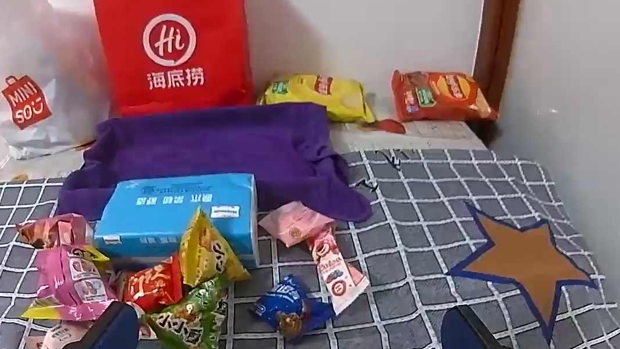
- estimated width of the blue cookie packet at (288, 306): 5.2 cm
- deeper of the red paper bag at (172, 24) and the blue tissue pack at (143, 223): the red paper bag
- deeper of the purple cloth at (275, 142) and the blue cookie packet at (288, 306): the purple cloth
